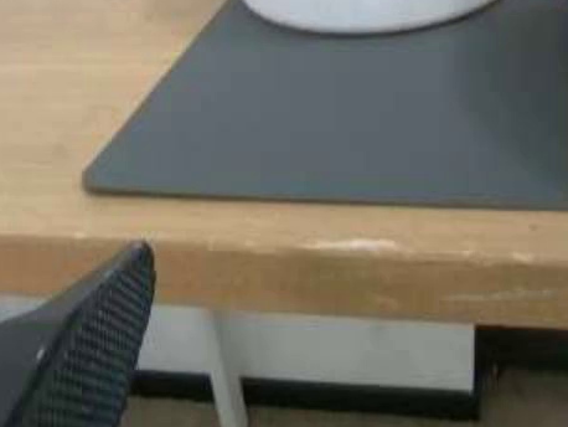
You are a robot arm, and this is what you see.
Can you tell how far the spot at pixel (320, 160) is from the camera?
243 millimeters.
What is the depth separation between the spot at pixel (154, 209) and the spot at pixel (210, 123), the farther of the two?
42 millimeters.
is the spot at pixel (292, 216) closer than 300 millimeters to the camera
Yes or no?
Yes.
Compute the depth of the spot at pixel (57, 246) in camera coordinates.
239 millimeters.
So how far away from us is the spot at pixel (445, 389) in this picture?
1070 millimeters.
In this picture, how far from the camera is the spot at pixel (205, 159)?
257 millimeters.
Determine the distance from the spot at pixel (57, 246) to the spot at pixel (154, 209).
37 millimeters.
